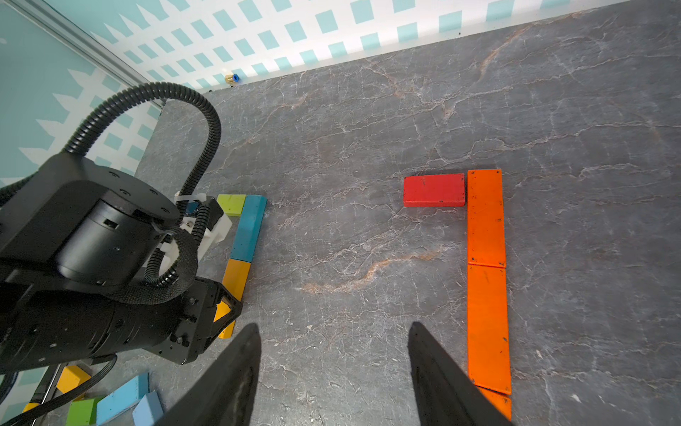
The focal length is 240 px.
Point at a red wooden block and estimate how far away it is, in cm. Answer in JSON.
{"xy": [438, 190], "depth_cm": 25.0}
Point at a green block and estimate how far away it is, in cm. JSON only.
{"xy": [230, 201], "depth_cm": 37.0}
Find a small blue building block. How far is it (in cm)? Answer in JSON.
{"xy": [147, 413], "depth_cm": 30.7}
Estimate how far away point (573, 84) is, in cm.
24.5
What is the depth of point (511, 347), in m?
0.200
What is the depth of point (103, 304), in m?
0.169
